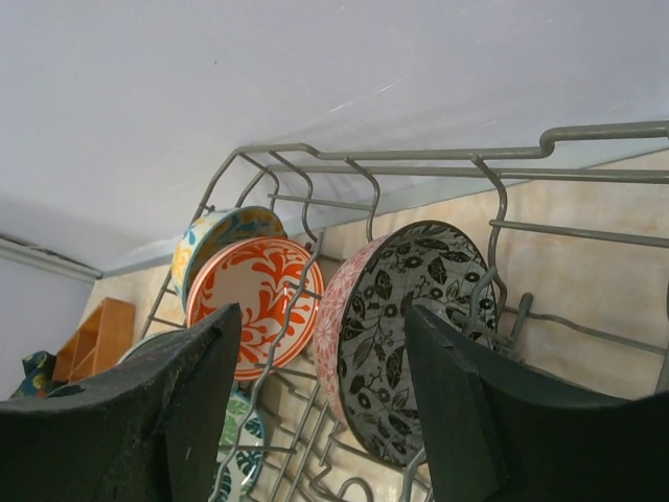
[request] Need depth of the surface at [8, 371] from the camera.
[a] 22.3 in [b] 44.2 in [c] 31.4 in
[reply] [c]
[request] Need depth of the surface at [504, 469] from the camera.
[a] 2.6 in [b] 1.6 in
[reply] [a]
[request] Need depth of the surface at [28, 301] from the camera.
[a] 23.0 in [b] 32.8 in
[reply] [b]
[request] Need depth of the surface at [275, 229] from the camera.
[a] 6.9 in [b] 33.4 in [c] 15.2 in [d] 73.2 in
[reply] [c]
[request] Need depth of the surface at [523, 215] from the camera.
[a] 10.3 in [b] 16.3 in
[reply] [a]
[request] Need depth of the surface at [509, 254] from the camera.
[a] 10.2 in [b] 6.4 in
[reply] [a]
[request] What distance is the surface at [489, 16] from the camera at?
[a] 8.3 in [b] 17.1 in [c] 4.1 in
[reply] [a]
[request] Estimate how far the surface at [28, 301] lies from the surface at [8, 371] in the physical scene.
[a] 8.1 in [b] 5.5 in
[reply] [b]
